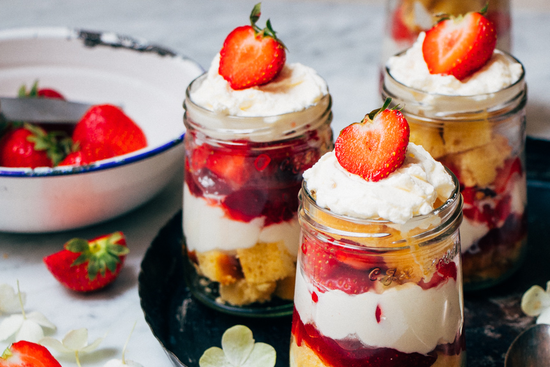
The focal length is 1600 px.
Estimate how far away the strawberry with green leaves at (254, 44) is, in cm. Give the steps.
Edge pixels: (269, 20), (219, 74)
Actual size ≈ 3.3 cm
Apparent size = sqrt((269 - 219)^2 + (74 - 20)^2) = 74 px
Distance from the camera = focal length * actual size / apparent size = 1600 * 3.3 / 74 = 71.4 cm
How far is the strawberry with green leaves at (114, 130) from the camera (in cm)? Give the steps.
Edge pixels: (74, 142), (137, 124)
Actual size ≈ 3.4 cm
Apparent size = sqrt((137 - 74)^2 + (142 - 124)^2) = 66 px
Distance from the camera = focal length * actual size / apparent size = 1600 * 3.4 / 66 = 82.4 cm
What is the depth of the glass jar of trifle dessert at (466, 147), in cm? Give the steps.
Edge pixels: (426, 31), (521, 259)
Actual size ≈ 11.6 cm
Apparent size = sqrt((521 - 426)^2 + (259 - 31)^2) = 247 px
Distance from the camera = focal length * actual size / apparent size = 1600 * 11.6 / 247 = 75.1 cm
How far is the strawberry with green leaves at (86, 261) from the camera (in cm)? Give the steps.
Edge pixels: (45, 264), (129, 250)
Actual size ≈ 4.2 cm
Apparent size = sqrt((129 - 45)^2 + (264 - 250)^2) = 85 px
Distance from the camera = focal length * actual size / apparent size = 1600 * 4.2 / 85 = 79.1 cm
